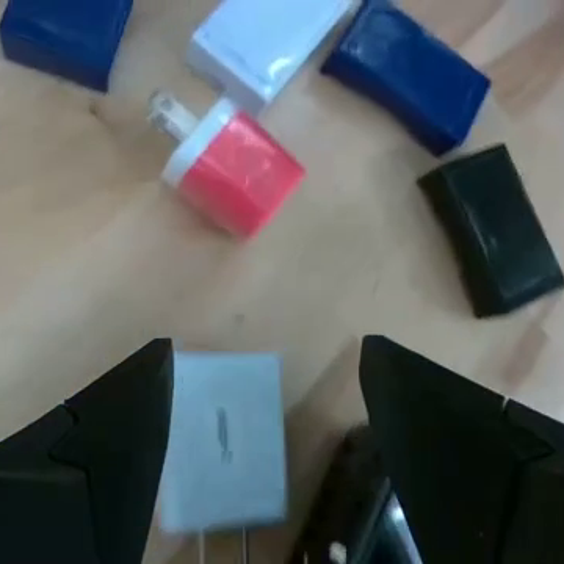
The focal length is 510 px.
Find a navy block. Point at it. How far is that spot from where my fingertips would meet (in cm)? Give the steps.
Where the fingertips would meet: pixel (281, 368), depth ~ 10.9 cm
Navy block: pixel (387, 61), depth ~ 19.3 cm
Forward = object depth - fingertip depth = 19.3 - 10.9 = 8.4 cm
Right of the fingertips ~ 4.9 cm
Down from the fingertips ~ -10.3 cm
Total distance = sqrt(forward**2 + right**2 + down**2) = sqrt(8.4**2 + 4.9**2 + (-10.3)**2) = 14.2 cm
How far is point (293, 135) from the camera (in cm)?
19.3
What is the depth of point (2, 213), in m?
0.157
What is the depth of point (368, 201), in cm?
19.7
